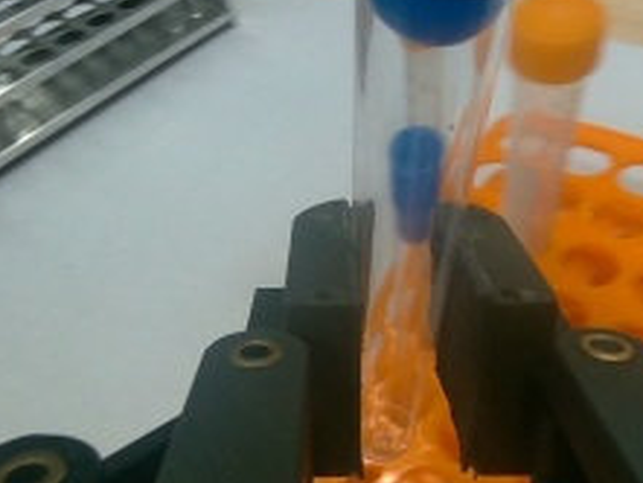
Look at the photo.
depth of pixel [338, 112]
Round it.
36 cm
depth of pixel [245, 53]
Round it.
42 cm
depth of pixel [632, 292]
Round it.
18 cm
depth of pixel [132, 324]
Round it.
27 cm
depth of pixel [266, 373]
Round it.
7 cm
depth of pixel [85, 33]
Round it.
38 cm
